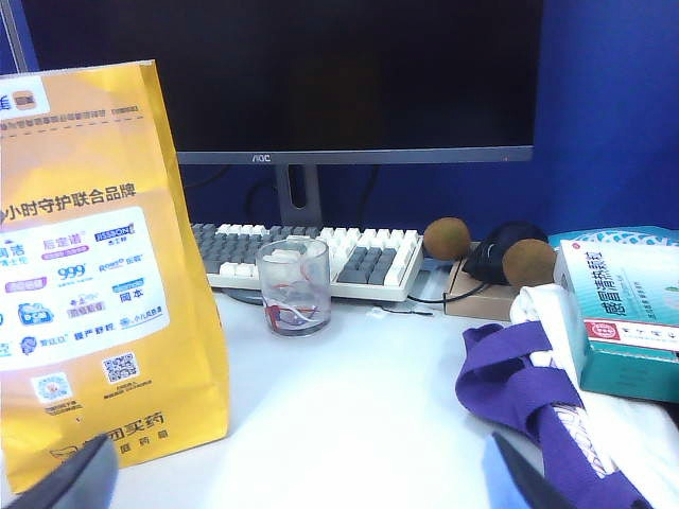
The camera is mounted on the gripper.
1. Hey, is the purple strap within 100 millimetres of your fingertips right now?
No.
2. If the hand keeps moving straight where it points, how far until the fingertips are level with the bag at column 114, row 347, in millimetres? A rough figure will do.
173 millimetres.
3. In which direction and by how much should the end effector translate sideways to align with the bag at column 114, row 347, in millimetres? A rough figure will do.
146 millimetres to the left.
